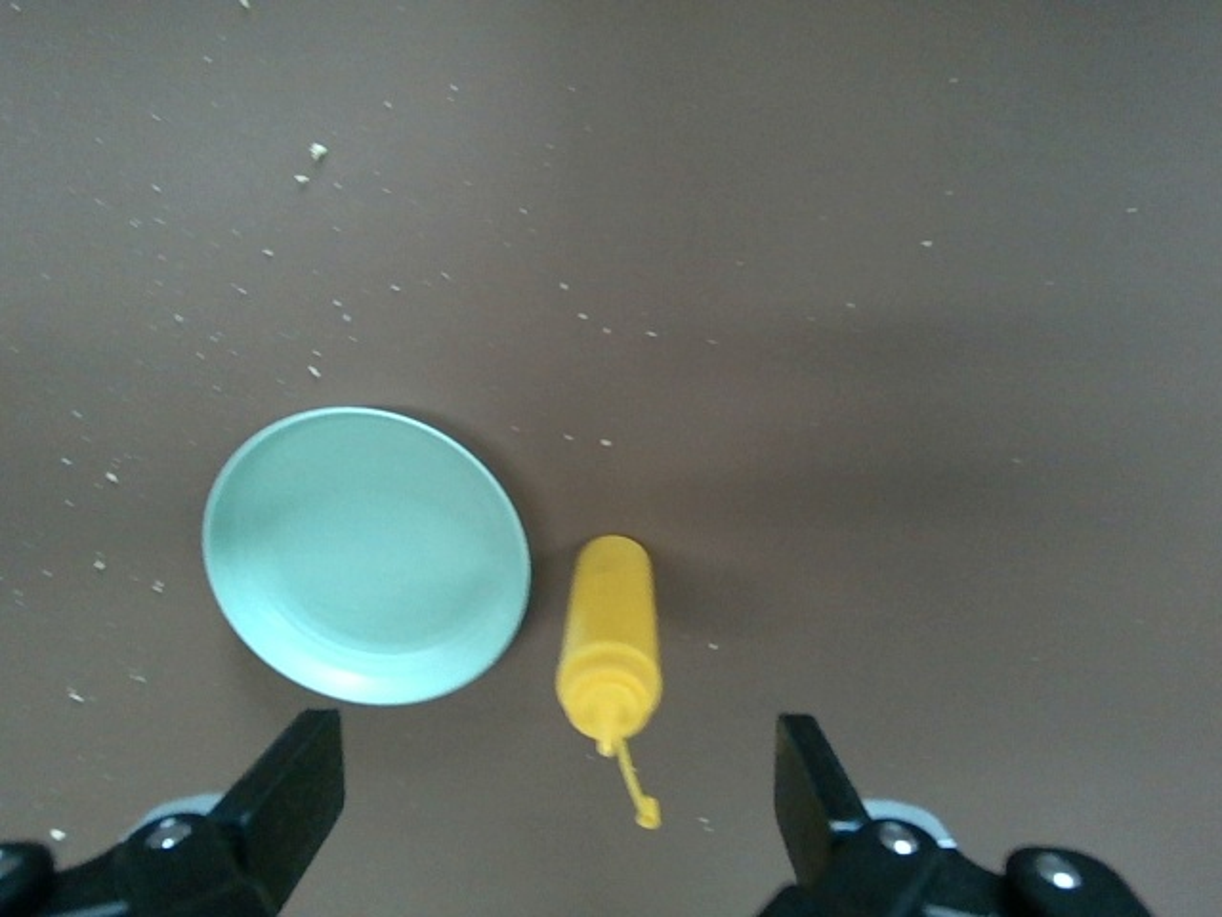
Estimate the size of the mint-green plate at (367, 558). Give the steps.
Physical size ≈ 19.9 cm
Edge pixels: (216, 481), (515, 630)
Size in the image = √((515 - 216)² + (630 - 481)²) = 334 px
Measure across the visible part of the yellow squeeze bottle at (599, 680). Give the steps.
Physical size ≈ 4.9 cm
Edge pixels: (556, 680), (661, 682)
Size in the image = √((661 - 556)² + (682 - 680)²) = 105 px
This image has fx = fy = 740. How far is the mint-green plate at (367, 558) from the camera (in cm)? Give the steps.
Distance = focal length × physical size / size in the image = 740 × 19.9 / 334 = 44.1 cm
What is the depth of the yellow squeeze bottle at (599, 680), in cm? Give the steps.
Distance = focal length × physical size / size in the image = 740 × 4.9 / 105 = 34.5 cm
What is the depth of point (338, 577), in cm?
47.5
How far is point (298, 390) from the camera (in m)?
0.443
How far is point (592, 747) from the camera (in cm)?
52.0
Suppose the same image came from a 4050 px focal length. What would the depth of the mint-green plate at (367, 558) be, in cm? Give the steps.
Distance = focal length × physical size / size in the image = 4050 × 19.9 / 334 = 241.3 cm
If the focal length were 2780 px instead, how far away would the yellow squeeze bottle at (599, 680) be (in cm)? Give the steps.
Distance = focal length × physical size / size in the image = 2780 × 4.9 / 105 = 129.7 cm
